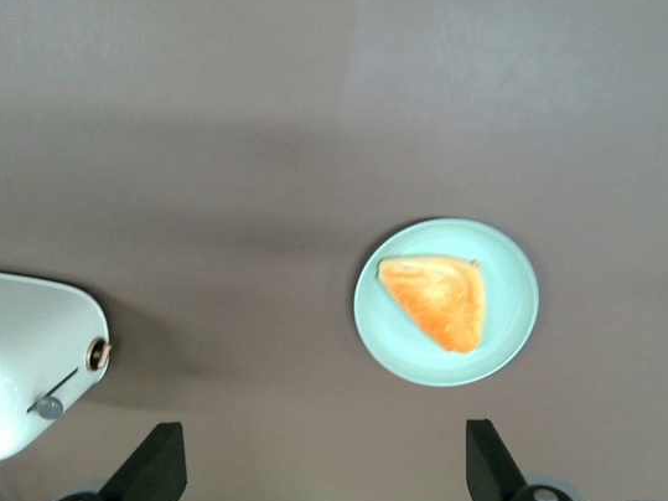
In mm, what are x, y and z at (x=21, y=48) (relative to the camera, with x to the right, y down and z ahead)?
(-322, -208, 508)

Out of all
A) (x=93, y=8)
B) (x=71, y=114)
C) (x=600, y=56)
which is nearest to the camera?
(x=600, y=56)

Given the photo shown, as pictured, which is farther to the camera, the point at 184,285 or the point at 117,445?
the point at 117,445

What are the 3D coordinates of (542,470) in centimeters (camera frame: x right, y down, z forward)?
(27.0, 28.6, 60.1)

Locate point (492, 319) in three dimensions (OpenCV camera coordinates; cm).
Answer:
(18.1, 7.9, 53.6)

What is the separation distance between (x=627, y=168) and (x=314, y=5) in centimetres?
36.1

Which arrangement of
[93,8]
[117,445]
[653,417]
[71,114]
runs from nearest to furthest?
[93,8]
[71,114]
[653,417]
[117,445]

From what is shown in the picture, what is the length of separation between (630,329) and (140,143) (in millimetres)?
590

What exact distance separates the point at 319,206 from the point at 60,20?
32.1 cm

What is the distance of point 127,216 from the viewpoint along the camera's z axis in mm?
552

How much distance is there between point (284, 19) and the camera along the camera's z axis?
474 mm

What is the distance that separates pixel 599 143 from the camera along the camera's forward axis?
1.565 ft

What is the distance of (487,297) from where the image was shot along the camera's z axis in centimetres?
53.0

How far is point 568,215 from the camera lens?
50.2cm

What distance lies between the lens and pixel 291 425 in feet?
2.018

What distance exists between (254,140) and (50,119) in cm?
22.3

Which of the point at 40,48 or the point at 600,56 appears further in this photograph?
the point at 40,48

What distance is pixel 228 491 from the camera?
2.161ft

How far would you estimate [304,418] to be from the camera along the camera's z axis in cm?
61.0

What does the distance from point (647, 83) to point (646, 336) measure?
28.3 centimetres

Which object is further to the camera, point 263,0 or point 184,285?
point 184,285

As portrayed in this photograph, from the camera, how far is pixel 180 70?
0.498m

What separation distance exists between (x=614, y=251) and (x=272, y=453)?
48.8 centimetres
